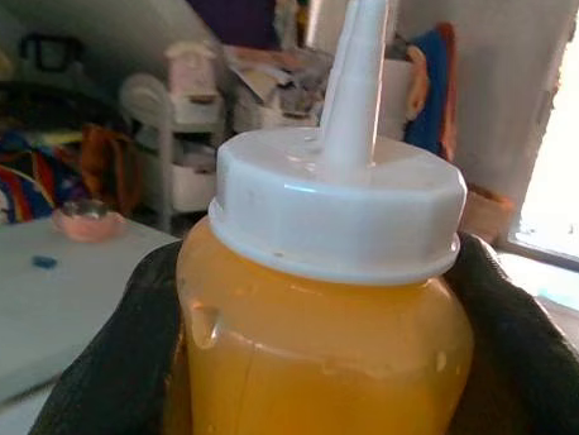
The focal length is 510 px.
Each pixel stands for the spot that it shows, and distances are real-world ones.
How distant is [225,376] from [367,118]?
3.6 cm

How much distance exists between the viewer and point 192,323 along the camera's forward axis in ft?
0.204

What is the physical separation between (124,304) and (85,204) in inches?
47.39

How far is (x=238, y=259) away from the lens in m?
0.065

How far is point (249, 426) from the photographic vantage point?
0.207 ft

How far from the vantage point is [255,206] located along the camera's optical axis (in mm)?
62

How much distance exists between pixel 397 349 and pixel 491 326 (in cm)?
1.5

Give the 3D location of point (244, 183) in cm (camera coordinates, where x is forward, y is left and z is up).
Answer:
(6.3, 0.5, 0.4)

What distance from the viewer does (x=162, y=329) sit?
62mm

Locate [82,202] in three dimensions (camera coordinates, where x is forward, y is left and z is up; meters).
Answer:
(1.179, 0.478, 0.033)

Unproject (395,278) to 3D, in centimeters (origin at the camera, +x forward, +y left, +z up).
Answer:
(6.0, -1.2, -0.7)

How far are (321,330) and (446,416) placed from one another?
2.3cm

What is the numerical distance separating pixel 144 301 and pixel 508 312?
4.8cm

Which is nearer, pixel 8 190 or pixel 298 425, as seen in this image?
pixel 298 425

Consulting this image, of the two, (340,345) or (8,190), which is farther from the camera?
(8,190)

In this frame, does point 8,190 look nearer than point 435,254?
No

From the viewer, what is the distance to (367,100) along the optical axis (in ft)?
0.211

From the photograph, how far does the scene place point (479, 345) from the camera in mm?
68

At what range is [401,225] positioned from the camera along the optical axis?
5.9 cm

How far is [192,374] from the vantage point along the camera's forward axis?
2.50 inches
